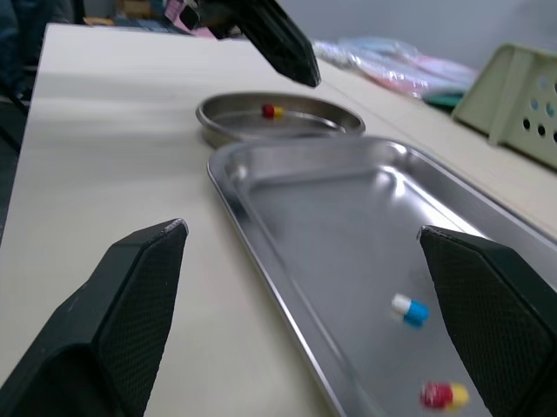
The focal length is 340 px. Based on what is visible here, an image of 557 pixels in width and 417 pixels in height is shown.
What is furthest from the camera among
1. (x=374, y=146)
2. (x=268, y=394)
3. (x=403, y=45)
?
(x=403, y=45)

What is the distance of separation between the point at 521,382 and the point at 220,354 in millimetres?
120

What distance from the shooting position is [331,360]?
134 millimetres

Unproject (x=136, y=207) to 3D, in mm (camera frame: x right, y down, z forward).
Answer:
(-96, -2, 228)

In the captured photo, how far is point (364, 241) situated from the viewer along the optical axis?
234 millimetres

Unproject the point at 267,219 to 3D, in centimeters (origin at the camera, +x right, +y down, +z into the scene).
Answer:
(-0.8, 0.6, 23.6)

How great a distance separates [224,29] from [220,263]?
176 mm

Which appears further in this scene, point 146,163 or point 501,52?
point 501,52

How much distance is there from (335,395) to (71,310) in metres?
0.10

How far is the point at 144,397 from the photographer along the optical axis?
0.07 meters

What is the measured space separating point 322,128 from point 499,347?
34.6cm

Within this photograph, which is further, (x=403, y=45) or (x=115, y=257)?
(x=403, y=45)

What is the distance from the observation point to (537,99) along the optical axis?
403mm

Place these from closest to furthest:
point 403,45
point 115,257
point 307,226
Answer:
point 115,257, point 307,226, point 403,45

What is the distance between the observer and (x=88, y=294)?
0.205 feet

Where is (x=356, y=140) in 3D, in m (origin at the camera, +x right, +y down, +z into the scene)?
(0.071, -0.065, 0.311)

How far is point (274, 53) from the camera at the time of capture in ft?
0.80

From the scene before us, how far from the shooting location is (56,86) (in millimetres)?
379

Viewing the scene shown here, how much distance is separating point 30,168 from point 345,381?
25.8cm

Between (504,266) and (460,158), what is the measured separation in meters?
0.37

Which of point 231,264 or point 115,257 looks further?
point 231,264

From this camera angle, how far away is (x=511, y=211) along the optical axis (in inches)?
9.90

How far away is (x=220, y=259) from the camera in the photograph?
201 millimetres
